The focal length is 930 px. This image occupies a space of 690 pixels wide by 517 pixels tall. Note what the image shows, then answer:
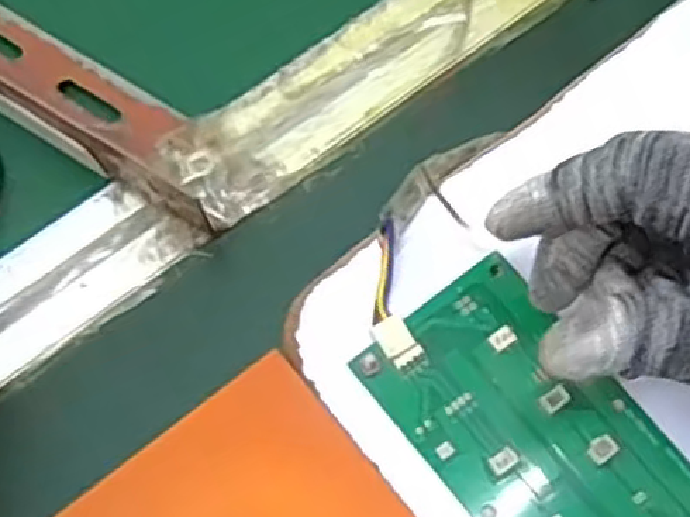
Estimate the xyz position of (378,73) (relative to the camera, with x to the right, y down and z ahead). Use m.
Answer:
(0.014, -0.072, 0.377)

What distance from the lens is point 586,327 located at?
24.5cm

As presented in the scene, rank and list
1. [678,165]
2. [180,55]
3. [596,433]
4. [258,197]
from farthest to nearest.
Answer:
1. [180,55]
2. [258,197]
3. [596,433]
4. [678,165]

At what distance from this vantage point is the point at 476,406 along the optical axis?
11.84 inches

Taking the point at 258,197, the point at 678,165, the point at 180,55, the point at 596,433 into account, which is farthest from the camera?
the point at 180,55

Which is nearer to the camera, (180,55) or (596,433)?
(596,433)

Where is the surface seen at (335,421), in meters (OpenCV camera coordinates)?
(-0.002, 0.054, 0.304)

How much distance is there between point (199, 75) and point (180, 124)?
9.0 cm

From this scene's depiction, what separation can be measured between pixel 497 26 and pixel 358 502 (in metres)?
0.20

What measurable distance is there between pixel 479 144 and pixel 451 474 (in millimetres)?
126

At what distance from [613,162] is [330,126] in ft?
0.47

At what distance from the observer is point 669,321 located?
24.6 cm

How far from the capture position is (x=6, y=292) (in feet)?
1.17

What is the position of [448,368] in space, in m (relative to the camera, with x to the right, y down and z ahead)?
(0.035, 0.037, 0.306)

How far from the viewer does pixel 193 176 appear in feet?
1.18

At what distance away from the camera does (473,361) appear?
12.08 inches

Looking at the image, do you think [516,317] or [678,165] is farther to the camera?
[516,317]

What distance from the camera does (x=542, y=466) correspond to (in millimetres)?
290

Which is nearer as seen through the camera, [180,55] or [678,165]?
[678,165]

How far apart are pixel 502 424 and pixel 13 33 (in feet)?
0.83

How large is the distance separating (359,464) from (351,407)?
0.062 ft

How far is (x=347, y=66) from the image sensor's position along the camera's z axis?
38.1 cm

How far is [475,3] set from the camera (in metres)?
0.39
